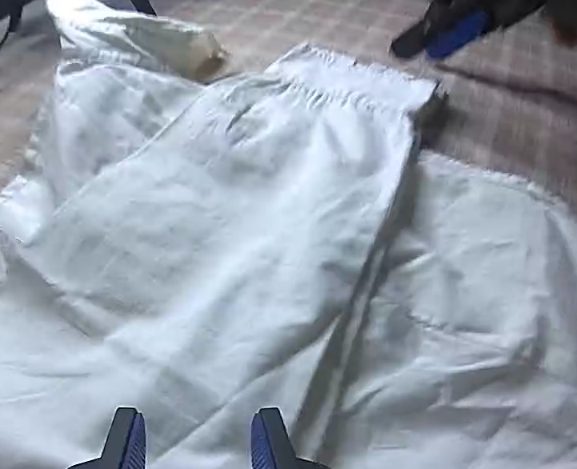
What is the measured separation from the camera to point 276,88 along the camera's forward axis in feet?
1.065

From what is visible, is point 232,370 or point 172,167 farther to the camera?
point 172,167

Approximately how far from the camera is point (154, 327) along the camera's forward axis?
199mm

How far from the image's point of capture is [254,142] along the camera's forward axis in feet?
0.926

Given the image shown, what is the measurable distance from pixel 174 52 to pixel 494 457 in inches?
12.09

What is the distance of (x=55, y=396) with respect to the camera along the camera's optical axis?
0.548ft

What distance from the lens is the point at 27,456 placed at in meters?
0.138

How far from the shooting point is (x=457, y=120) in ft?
1.104

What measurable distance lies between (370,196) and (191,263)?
0.318 feet

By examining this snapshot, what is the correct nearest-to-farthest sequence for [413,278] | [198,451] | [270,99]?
[198,451]
[413,278]
[270,99]

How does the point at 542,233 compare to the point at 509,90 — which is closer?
the point at 542,233

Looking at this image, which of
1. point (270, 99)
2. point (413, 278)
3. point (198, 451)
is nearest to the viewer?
point (198, 451)

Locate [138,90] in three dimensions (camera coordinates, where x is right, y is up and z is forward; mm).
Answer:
(-90, 91, 289)

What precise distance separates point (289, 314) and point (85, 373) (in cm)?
8.7

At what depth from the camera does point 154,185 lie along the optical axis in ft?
0.839

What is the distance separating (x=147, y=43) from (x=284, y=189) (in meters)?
0.153

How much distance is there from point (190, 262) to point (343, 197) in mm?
84

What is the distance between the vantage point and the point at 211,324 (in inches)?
7.76

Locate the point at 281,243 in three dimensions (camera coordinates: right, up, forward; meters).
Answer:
(-0.003, -0.004, 0.229)

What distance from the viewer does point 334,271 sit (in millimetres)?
217

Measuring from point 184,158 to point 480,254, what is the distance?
16.7 cm

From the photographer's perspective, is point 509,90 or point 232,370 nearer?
point 232,370

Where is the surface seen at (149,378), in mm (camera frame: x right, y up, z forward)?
(-52, -55, 177)
